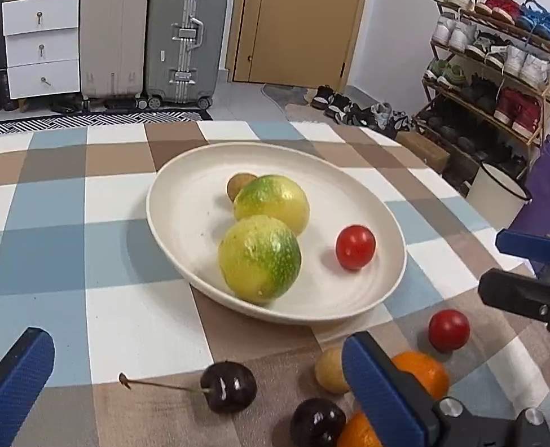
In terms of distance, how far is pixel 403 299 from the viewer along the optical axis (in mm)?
289

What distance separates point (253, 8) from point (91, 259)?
2466 mm

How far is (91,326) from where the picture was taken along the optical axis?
194 millimetres

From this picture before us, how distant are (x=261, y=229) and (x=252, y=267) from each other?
24 millimetres

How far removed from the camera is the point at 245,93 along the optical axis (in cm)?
226.4

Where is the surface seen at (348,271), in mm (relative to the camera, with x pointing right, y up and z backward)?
(64, -40, -292)

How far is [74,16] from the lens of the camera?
125.1cm

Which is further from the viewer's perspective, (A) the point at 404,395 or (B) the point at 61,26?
(B) the point at 61,26

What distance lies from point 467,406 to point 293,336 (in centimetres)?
15.8

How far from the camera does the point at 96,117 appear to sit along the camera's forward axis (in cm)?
153.7

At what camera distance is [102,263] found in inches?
9.31

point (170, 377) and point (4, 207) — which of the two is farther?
point (4, 207)

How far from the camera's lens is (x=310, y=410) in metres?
0.167

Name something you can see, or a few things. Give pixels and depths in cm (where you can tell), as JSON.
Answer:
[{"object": "shoe rack", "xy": [489, 58]}, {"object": "red tomato", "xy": [355, 247], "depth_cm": 27.7}, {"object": "cream plate", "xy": [190, 216], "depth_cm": 29.6}, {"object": "checked cloth", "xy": [38, 227], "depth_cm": 24.4}, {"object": "small brown fruit", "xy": [238, 185]}]

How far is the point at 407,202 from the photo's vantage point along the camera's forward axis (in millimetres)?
431

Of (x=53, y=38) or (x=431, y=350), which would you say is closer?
(x=431, y=350)

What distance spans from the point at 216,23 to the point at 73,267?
1.725 meters

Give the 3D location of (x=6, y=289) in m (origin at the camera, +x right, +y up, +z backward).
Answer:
(-0.188, -0.048, -0.190)
